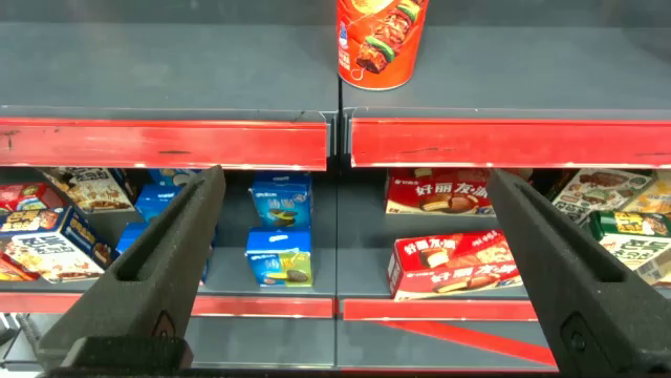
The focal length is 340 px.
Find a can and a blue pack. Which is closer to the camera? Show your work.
Can: at (381, 24), depth ≈ 24.2 cm
Blue pack: at (280, 190), depth ≈ 57.2 cm
Comparison: 24.2 < 57.2
Closer: can
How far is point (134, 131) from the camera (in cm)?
27.2
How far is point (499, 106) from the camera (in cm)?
27.1
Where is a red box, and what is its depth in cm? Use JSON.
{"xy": [444, 266], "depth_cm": 51.4}
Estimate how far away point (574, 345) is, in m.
0.078
